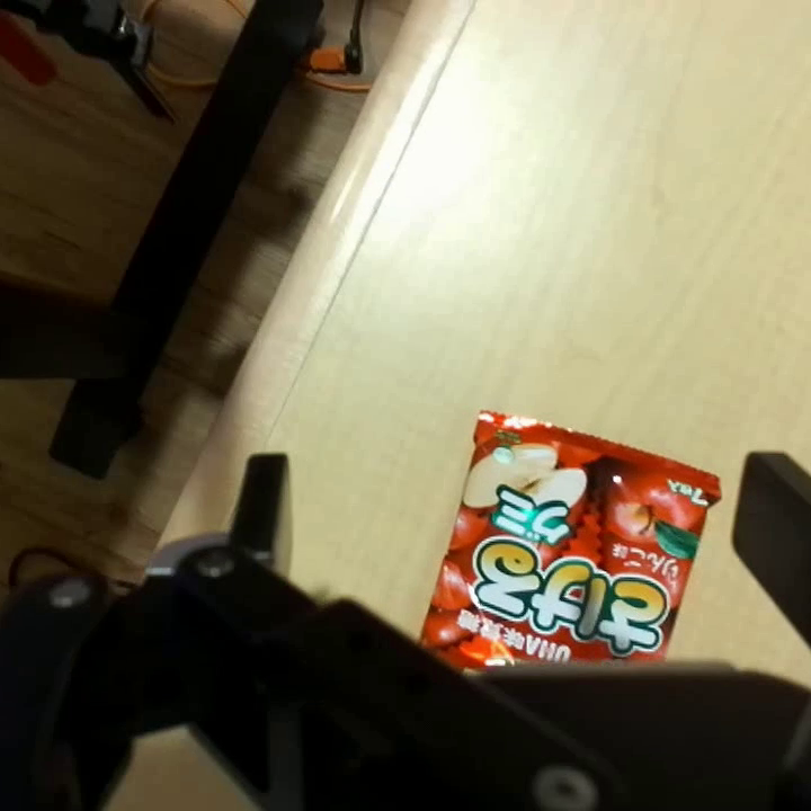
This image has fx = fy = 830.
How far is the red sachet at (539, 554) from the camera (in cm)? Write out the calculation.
Actual span ~ 9.3 cm
Edges: (452, 531), (684, 592)
Span in the image = sqrt((684 - 452)**2 + (592 - 531)**2) = 240 px
Depth = focal length * actual span / span in the image = 830 * 9.3 / 240 = 32.2 cm
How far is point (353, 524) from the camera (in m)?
0.34
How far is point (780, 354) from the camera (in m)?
0.34
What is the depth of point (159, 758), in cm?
34.8
